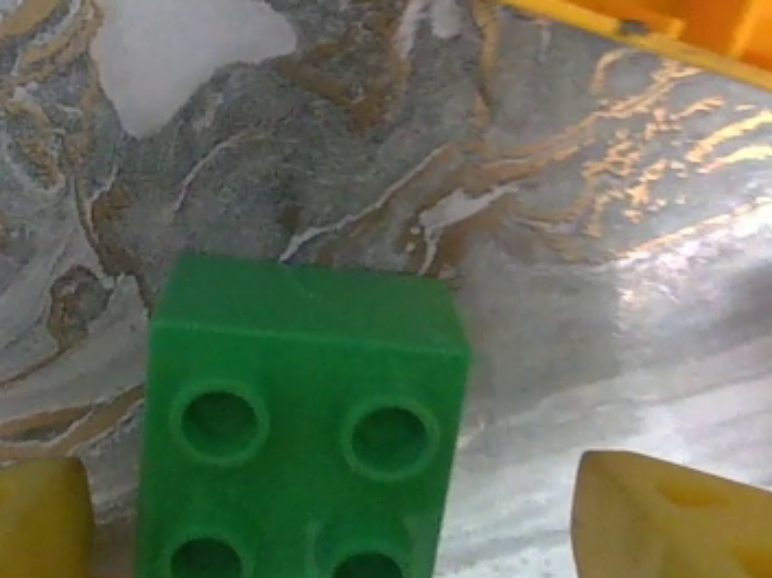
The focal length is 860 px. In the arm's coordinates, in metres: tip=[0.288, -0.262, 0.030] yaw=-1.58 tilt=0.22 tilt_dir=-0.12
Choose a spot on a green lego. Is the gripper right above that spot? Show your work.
Green lego: at (309, 386)
Where the gripper would land: (328, 504)
Error right in the image ≈ -0.001 m
Error up in the image ≈ 0.017 m
Image right, in the arm's axes = (cos(yaw), sin(yaw)) = (cos(-1.58), sin(-1.58)) = (-0.009, -1.000)
Image up, in the arm's axes = (-sin(yaw), cos(yaw)) = (1.000, -0.009)
Move = error right * image right + error up * image up = -0.001 * (-0.009, -1.000) + 0.017 * (1.000, -0.009) = (0.017, 0.001) m
Goal = tip + move = (0.288, -0.262) + (0.017, 0.001) = (0.305, -0.261) m
Distance to move = sqrt(0.017^2 + 0.001^2) = 0.017 m
Lined up (within 0.02 m)? 0.017 < 0.02, so yes
